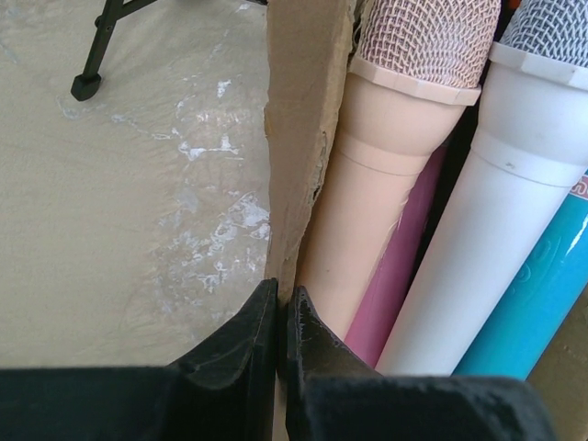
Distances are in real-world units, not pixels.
spatial distance the spot at pixel (444, 107) to the spot at pixel (32, 31) - 0.273 meters
which nearer the spot at pixel (127, 294) or the spot at pixel (404, 336) - The spot at pixel (404, 336)
lens-to-spot at pixel (250, 272) distance - 0.304 meters
